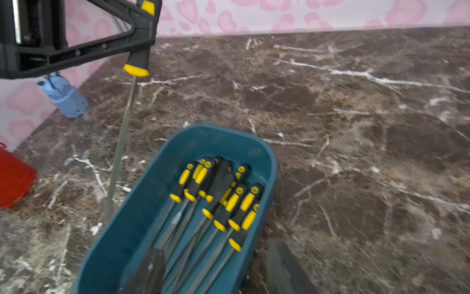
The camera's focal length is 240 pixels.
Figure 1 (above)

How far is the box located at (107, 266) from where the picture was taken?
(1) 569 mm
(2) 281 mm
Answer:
2
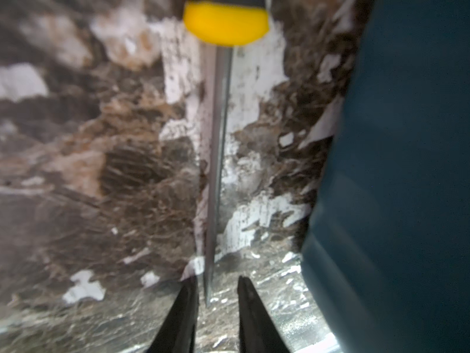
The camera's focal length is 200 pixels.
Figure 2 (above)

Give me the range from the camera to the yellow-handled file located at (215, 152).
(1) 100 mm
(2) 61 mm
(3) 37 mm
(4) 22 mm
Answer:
2
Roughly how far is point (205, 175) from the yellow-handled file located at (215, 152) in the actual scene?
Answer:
9 mm
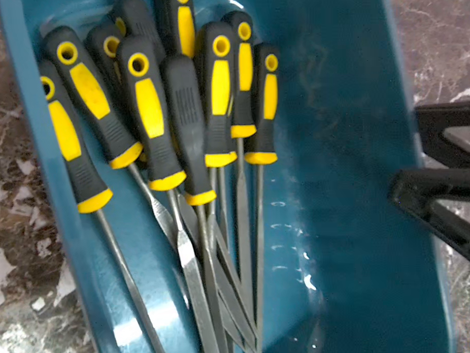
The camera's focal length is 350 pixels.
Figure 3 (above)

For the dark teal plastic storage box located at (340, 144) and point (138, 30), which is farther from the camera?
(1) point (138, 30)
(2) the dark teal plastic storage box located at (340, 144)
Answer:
2
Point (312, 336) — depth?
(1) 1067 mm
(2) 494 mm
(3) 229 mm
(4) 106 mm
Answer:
3
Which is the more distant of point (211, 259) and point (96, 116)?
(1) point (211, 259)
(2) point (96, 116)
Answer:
1
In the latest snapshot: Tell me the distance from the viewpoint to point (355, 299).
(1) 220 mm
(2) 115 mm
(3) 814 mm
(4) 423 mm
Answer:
1
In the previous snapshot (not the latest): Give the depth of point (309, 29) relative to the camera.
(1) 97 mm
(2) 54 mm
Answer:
2
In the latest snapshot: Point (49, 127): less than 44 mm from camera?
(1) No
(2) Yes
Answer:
1
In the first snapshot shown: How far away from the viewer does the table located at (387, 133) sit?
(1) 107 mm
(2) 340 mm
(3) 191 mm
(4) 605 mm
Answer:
2
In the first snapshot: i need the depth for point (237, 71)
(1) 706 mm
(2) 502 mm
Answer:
2
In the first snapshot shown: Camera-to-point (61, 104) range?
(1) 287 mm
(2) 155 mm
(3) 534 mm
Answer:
3
